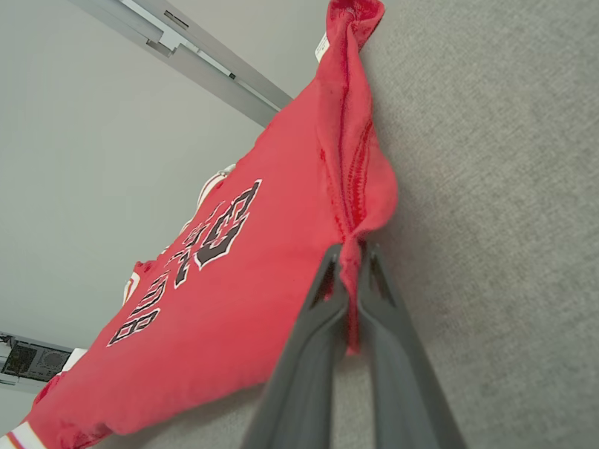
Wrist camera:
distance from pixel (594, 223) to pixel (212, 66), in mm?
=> 597 millimetres
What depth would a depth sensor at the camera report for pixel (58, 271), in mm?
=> 907 millimetres
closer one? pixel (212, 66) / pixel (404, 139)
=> pixel (404, 139)
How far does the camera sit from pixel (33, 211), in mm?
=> 782 millimetres
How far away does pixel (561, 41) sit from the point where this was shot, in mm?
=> 136 millimetres
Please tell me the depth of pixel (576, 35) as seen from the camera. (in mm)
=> 132 millimetres
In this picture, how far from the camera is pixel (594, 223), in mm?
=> 98 millimetres
